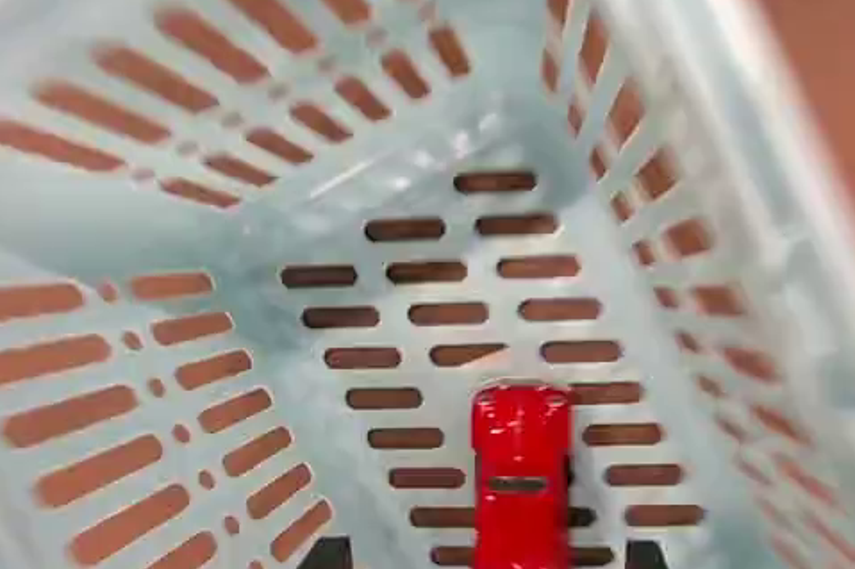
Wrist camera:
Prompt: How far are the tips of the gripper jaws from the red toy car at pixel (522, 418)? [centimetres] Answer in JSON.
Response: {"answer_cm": 15.1}

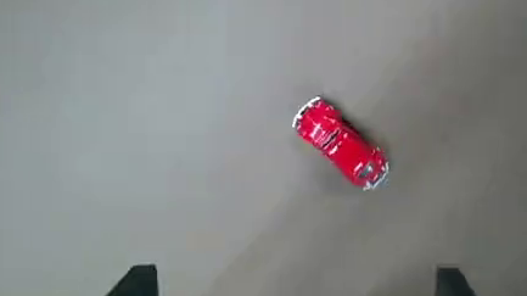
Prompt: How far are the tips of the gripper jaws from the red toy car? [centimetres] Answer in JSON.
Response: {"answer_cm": 34.6}

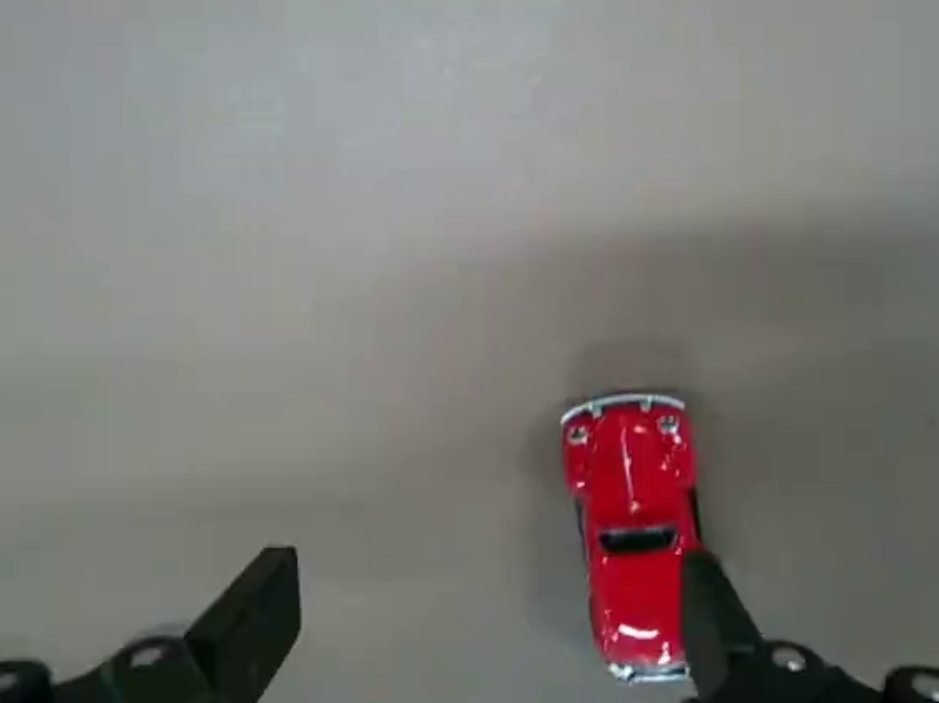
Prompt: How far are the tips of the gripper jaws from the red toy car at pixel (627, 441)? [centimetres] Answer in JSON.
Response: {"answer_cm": 7.7}

